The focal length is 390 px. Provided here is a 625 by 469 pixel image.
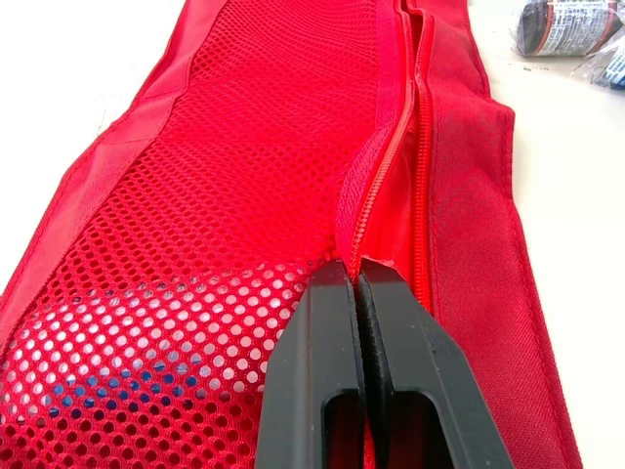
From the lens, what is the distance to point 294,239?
0.114m

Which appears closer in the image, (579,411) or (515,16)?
(579,411)

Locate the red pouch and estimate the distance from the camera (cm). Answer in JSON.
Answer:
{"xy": [245, 176], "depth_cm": 13.4}

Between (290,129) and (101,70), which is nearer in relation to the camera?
(290,129)

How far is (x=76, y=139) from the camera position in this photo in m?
0.190

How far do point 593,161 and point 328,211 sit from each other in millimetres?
128

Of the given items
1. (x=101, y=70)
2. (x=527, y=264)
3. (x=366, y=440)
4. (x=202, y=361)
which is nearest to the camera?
(x=366, y=440)

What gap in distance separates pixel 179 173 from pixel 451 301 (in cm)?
10.3

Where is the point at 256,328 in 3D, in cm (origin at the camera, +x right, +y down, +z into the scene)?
(-1.5, 2.4, 9.9)

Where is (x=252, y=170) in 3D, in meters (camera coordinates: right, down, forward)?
(-0.021, -0.023, 0.135)

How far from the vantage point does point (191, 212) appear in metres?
0.126

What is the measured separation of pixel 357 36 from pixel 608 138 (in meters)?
0.123

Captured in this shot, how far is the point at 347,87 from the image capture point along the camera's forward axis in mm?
157

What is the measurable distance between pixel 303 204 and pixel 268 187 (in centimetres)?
1.5

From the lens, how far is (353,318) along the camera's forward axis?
0.224 feet

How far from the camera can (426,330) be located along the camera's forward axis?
0.066 m

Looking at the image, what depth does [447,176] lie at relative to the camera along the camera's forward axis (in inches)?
5.33

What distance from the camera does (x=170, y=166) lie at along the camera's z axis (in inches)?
5.61
